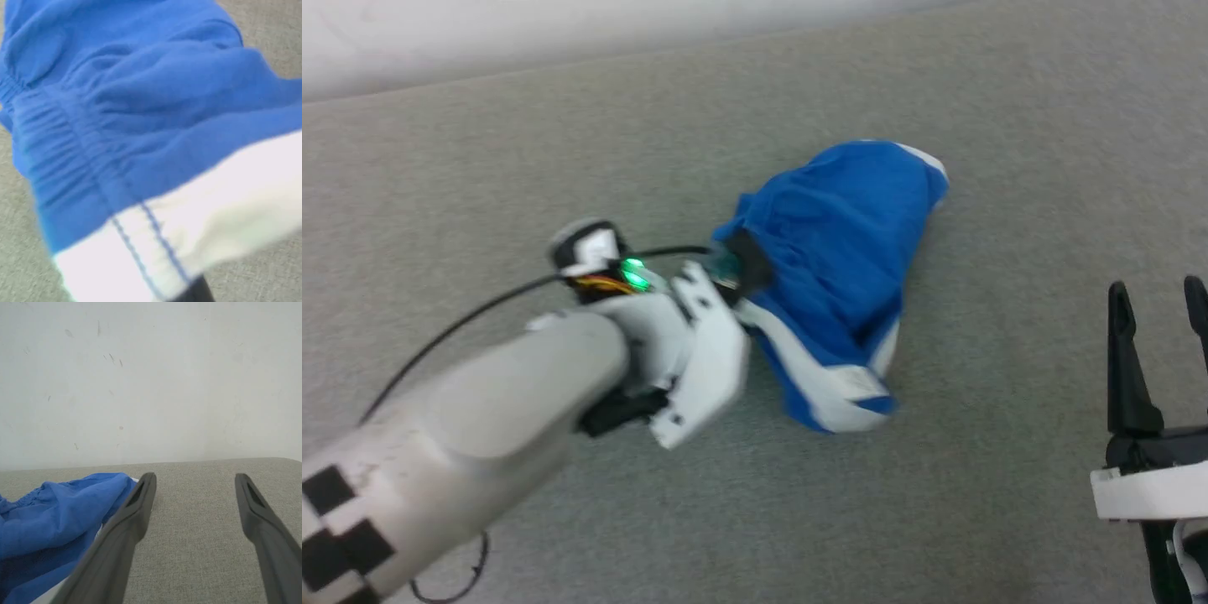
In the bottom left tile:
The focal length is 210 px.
1. What's the depth to the white wall at 197,377? No need to be exact.
19 in
2. Is the spot at pixel 104,584 located more distant from the camera compared to the garment at 12,528?
no
3. Estimate how far from the lens the spot at pixel 49,410 is. No need to be exact.
22 in
4. The spot at pixel 23,463 closer than 40 in to the lens?
yes
5. Is the spot at pixel 179,469 more than 8 in from where the picture was taken?
yes
6. Where along the depth axis is the spot at pixel 238,451, counting from the camera? No need to be exact.
22 in
7. From the camera, how far is the spot at pixel 197,527? No need to be exact.
10 in
8. What is the depth value of the spot at pixel 79,395? No need to be exact.
21 in
